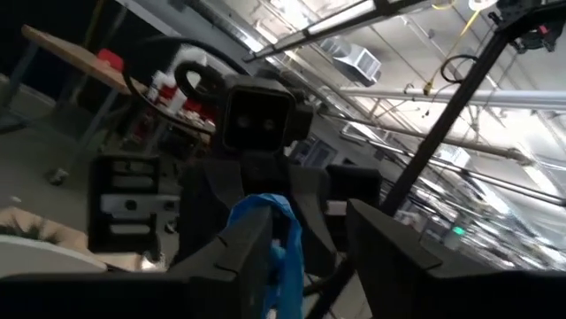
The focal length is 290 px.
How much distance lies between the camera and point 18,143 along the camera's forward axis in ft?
8.02

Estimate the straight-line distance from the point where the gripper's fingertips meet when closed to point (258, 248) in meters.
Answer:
0.04

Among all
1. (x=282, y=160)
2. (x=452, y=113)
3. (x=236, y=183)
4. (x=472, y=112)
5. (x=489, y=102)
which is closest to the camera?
(x=236, y=183)

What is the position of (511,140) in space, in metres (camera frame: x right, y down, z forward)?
(2.900, -0.278, 3.622)

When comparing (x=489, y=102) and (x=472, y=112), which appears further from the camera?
(x=472, y=112)

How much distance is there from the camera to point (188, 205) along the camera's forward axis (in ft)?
0.55

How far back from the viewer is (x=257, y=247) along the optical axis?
0.257 feet

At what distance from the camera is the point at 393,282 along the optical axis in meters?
0.07

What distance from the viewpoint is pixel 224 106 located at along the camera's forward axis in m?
0.20

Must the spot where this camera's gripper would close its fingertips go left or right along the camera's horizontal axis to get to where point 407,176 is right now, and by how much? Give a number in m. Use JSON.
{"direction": "right", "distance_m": 0.303}

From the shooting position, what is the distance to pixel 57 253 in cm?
35.8

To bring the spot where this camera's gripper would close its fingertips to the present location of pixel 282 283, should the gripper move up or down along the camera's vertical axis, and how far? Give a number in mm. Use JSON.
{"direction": "down", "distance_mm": 25}

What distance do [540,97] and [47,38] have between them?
13.387ft

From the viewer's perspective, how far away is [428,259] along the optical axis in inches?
2.47

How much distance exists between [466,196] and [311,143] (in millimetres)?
2818

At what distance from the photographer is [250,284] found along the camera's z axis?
0.07 metres

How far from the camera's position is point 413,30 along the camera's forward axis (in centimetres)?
289.5

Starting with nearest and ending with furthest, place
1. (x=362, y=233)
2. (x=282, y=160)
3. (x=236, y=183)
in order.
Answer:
(x=362, y=233)
(x=236, y=183)
(x=282, y=160)

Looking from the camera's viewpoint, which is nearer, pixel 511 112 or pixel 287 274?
pixel 287 274

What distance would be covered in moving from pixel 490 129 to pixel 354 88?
2107 mm

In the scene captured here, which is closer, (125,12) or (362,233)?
(362,233)

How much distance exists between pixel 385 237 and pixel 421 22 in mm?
3535

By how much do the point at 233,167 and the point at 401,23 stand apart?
3.62 metres

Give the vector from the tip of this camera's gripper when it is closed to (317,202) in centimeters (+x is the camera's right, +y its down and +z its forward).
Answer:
(0.9, 0.4, 5.7)

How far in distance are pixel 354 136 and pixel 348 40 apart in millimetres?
1955

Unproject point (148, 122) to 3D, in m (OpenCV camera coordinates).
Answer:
(-1.652, -0.477, 3.449)

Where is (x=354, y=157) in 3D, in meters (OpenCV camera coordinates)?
(1.321, -0.094, 5.458)
